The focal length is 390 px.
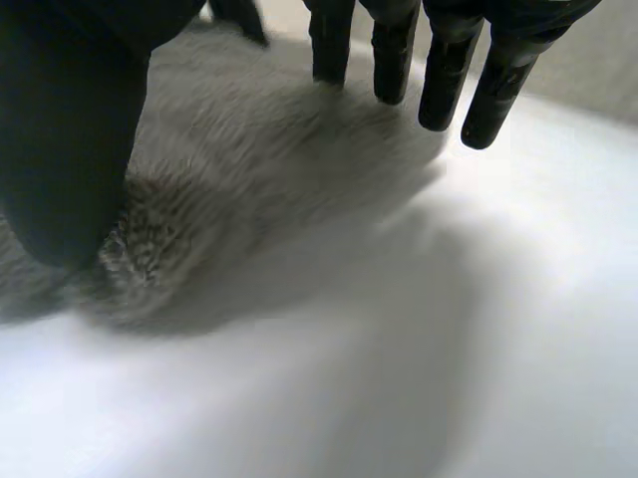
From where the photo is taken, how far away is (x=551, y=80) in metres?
0.568

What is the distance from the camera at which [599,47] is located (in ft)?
1.697

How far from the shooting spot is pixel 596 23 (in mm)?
513

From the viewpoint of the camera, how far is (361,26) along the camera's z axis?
2.618 feet
